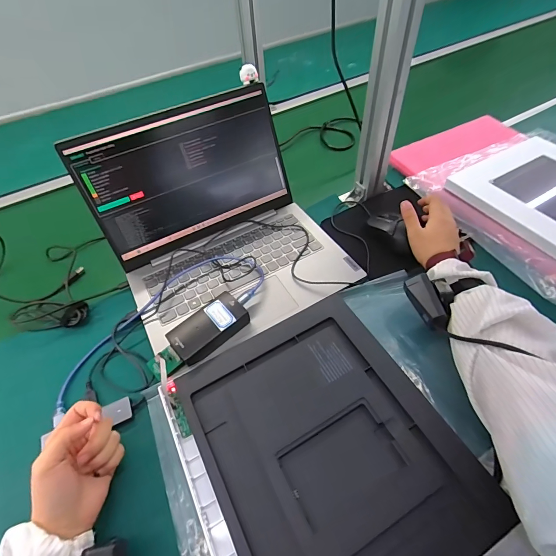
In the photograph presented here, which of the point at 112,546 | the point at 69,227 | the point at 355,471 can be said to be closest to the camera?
the point at 112,546

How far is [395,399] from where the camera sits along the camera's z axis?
1.245ft

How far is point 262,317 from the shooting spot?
19.24 inches

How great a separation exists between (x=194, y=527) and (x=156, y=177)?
18.36 inches

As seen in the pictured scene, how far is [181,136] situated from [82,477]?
0.461 meters

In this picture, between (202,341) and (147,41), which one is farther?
(147,41)

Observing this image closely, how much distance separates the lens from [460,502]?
0.318 metres

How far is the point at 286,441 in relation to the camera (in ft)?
1.184

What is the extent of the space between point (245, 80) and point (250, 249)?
0.890ft

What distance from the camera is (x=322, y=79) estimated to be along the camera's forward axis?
97.9 centimetres

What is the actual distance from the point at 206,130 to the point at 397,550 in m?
0.581

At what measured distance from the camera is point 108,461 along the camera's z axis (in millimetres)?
352

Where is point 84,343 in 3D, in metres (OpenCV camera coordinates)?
(-0.278, 0.094, 0.476)

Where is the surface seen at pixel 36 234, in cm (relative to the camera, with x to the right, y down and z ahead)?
(-56.7, -10.3, 77.7)

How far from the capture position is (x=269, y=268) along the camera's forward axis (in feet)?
1.751

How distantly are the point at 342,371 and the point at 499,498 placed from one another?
0.184 m

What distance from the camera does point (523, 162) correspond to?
0.684 metres

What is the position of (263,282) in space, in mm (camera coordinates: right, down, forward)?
(-23, 6, 518)

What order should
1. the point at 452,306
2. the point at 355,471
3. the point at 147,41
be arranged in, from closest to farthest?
the point at 355,471 < the point at 452,306 < the point at 147,41

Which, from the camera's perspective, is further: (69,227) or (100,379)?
(69,227)

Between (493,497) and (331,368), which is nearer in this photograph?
(493,497)

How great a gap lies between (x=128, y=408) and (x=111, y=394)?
36 millimetres

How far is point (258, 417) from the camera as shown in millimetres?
376
